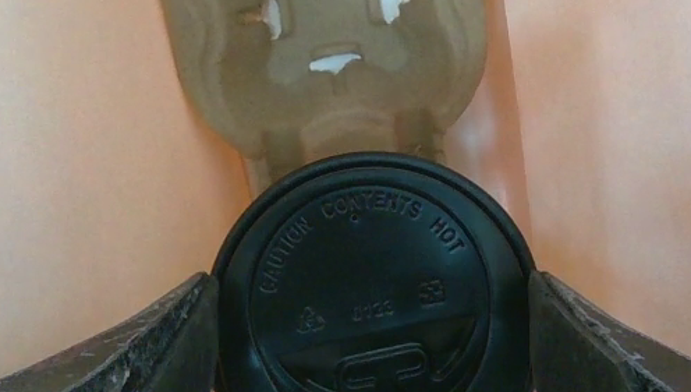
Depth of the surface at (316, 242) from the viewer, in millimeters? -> 135 mm
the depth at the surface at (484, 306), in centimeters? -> 13.4 cm
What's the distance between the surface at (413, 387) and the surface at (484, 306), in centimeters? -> 2.5 cm
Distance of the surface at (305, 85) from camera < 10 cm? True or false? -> false
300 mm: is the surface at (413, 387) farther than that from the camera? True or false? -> false
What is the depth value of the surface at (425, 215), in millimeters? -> 132 mm
